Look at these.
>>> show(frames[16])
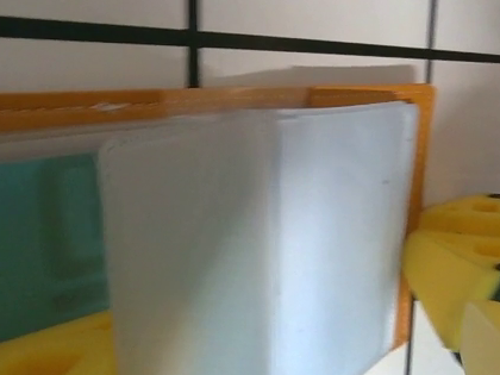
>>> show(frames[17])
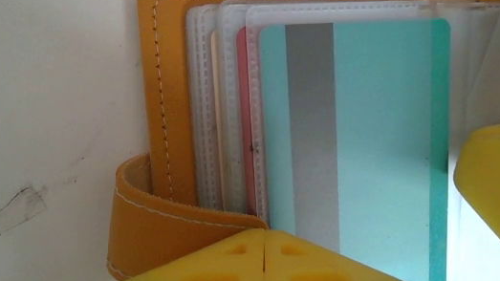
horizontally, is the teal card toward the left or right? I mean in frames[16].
Left
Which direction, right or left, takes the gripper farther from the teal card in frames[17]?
Left
